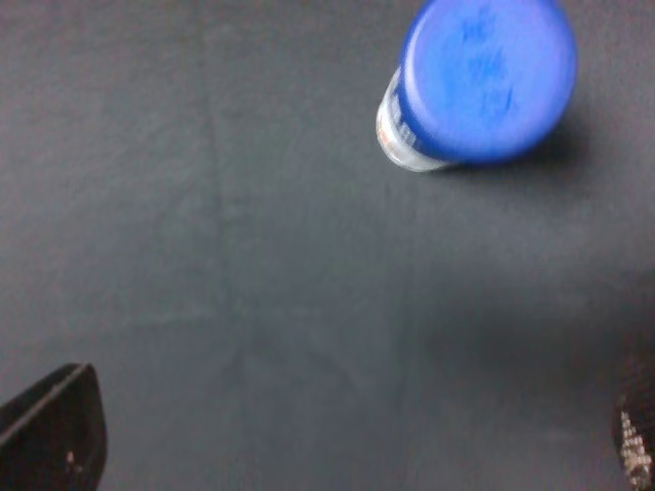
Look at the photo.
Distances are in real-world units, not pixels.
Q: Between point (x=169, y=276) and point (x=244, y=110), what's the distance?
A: 0.105 m
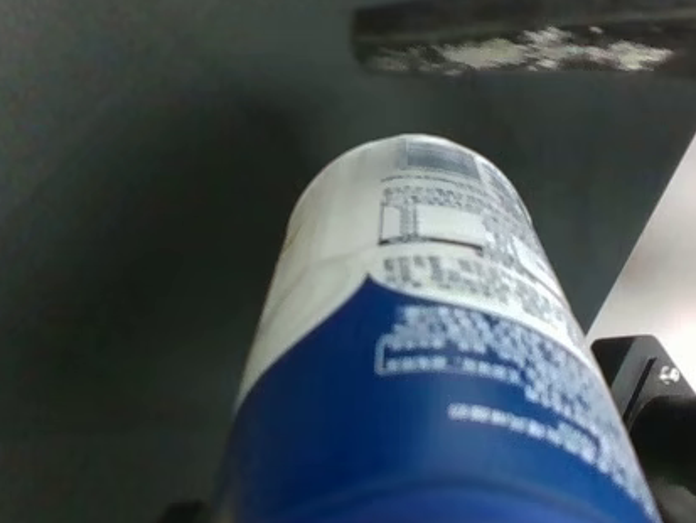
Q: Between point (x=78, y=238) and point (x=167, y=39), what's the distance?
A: 0.083 m
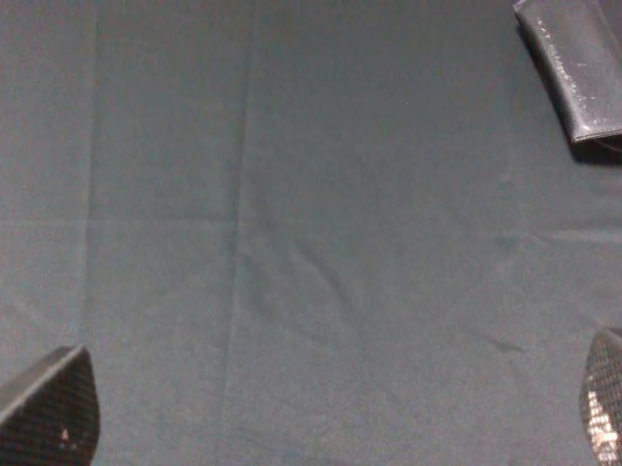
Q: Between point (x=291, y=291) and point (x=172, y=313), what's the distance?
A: 0.076 m
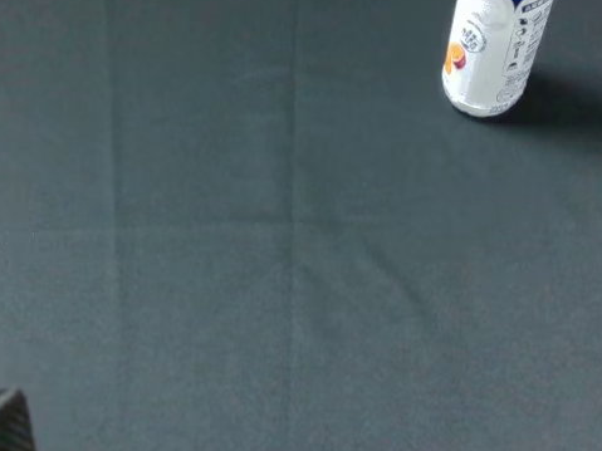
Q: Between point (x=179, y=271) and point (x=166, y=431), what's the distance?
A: 0.087 m
